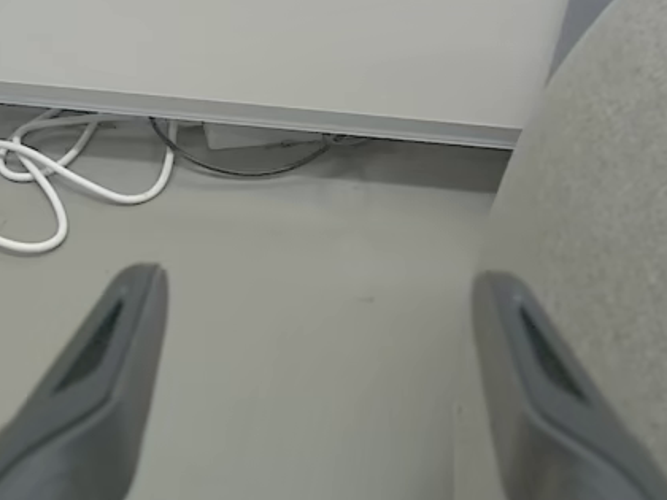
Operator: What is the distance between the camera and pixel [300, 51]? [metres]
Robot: 0.605 m
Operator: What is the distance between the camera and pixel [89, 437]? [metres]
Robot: 0.079 m
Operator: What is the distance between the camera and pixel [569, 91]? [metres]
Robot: 0.283 m
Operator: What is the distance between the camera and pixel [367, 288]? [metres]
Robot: 0.604 m
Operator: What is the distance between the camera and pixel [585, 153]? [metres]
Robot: 0.245 m
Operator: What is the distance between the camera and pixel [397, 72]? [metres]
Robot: 0.615 m
